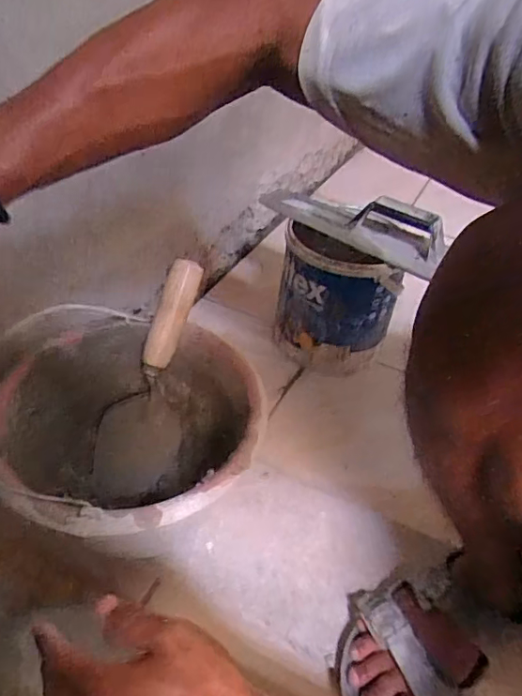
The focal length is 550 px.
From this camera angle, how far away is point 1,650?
48.6 cm

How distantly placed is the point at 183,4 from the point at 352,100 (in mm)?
122

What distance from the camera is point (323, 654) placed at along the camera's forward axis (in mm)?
521

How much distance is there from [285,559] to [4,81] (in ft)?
1.717

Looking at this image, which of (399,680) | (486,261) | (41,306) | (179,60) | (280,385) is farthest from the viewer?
(280,385)

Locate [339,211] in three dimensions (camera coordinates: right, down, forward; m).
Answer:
(0.119, -0.208, 0.835)

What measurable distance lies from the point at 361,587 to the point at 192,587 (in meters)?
0.174

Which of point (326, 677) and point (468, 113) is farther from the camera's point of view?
point (326, 677)

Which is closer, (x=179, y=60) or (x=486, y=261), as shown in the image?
(x=486, y=261)

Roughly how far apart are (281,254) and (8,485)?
2.679ft

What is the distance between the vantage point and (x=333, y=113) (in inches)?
13.88

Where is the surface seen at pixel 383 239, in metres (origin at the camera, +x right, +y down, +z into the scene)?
(0.176, -0.156, 0.791)

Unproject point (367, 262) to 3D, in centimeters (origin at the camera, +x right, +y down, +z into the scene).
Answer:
(14.2, -11.4, 73.2)

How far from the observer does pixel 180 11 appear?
0.338 meters

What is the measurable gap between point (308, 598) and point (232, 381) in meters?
0.240

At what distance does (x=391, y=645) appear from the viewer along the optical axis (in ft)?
1.602

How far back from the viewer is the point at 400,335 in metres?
0.920

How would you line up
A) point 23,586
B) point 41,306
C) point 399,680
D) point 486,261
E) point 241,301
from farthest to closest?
point 241,301 > point 41,306 > point 23,586 > point 399,680 > point 486,261

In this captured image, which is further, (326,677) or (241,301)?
(241,301)

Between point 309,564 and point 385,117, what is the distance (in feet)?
1.463

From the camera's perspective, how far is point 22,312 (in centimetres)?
58.2

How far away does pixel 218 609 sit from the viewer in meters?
0.544

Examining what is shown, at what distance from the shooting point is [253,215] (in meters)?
1.115
